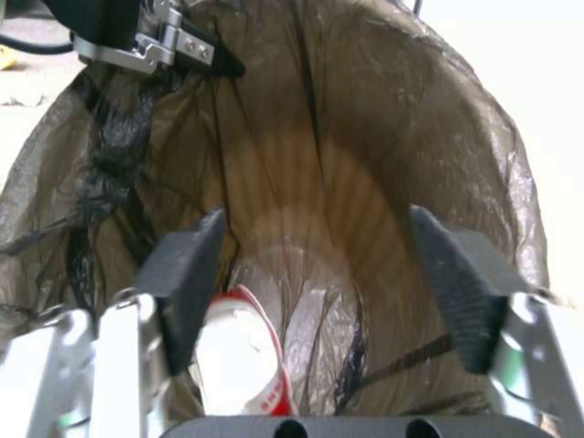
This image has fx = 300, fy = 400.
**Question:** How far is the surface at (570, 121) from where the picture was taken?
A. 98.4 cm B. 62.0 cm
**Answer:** B

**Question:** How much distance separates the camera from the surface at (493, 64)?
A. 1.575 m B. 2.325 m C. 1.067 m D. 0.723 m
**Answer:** D

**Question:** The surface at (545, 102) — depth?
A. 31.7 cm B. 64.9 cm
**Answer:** B

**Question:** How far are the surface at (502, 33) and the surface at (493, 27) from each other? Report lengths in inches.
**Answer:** 0.9 in.

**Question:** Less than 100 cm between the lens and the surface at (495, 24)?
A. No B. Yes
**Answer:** B

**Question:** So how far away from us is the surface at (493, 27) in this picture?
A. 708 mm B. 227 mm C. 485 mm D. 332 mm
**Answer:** A

